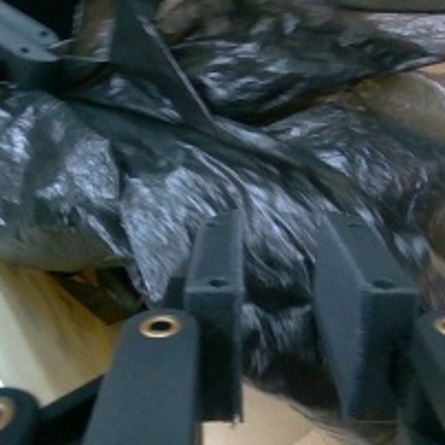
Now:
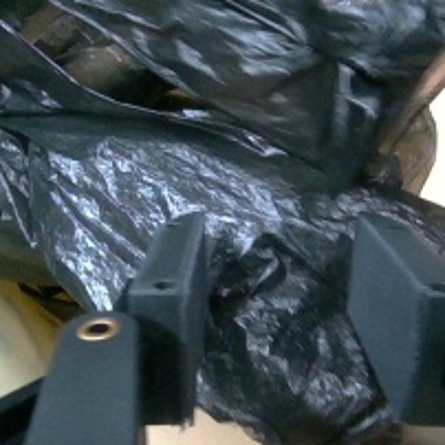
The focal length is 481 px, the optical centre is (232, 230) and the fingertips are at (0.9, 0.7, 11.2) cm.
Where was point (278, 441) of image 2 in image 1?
[297, 391]
